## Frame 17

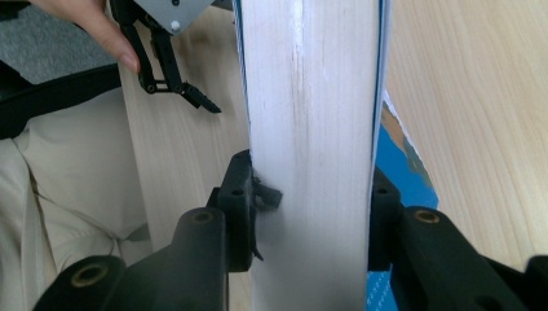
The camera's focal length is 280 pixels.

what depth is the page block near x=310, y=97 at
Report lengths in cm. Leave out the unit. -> 7.3
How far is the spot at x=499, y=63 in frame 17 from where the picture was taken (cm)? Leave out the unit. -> 30.5
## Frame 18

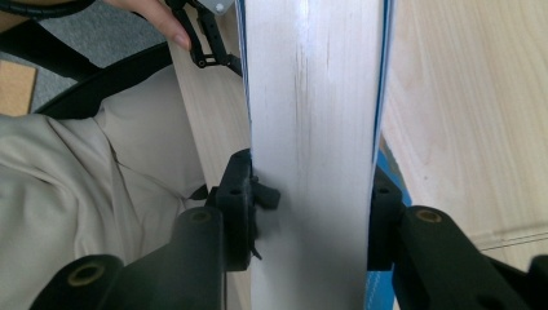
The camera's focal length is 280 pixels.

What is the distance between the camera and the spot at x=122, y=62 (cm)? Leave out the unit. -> 50.0
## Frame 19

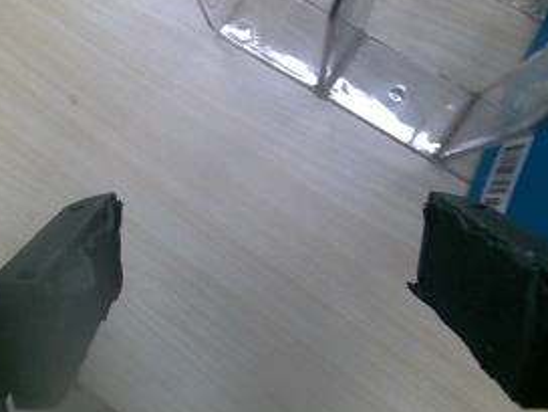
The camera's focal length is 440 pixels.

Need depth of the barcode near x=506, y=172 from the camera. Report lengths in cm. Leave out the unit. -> 22.1
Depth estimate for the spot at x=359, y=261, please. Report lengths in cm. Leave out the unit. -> 26.8
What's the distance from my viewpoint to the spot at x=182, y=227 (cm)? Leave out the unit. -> 27.6
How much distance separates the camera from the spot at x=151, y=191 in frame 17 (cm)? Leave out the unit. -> 28.5
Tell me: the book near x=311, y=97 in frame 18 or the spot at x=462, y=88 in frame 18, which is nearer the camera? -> book near x=311, y=97 in frame 18
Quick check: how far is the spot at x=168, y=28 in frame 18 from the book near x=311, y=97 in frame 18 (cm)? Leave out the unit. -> 22.3
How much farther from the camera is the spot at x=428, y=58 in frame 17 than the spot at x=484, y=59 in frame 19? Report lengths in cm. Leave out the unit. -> 4.1
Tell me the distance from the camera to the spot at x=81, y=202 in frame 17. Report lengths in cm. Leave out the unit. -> 34.6
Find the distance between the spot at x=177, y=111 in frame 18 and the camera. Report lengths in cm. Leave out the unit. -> 41.2
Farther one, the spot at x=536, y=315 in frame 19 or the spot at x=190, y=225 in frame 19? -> spot at x=190, y=225 in frame 19
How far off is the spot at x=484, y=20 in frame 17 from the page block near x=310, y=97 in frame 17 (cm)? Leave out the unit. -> 35.4
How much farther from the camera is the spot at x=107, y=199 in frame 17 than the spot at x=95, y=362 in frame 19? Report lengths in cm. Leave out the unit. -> 7.9
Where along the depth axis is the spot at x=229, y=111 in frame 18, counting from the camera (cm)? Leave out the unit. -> 32.4
